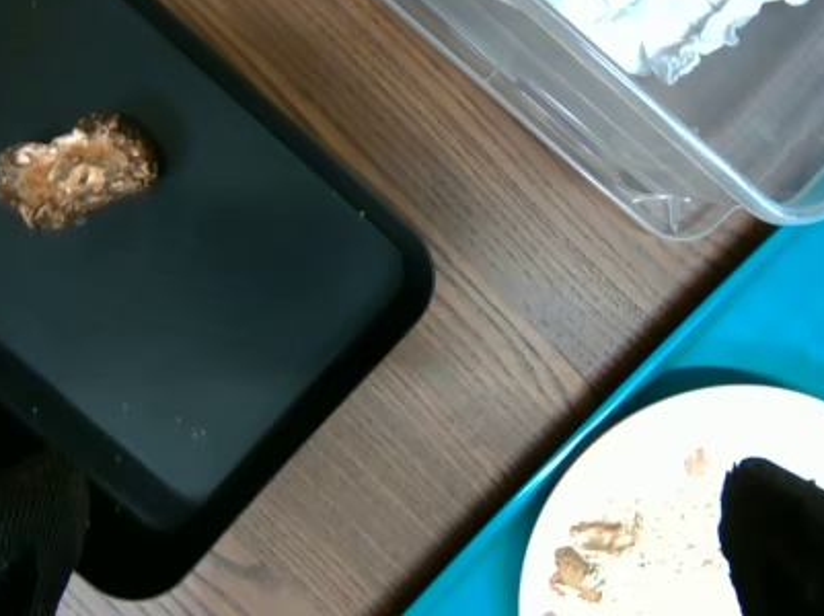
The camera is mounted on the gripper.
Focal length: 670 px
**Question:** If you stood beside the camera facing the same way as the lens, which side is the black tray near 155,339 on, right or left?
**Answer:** left

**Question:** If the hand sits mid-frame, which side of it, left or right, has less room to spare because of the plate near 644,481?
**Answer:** right

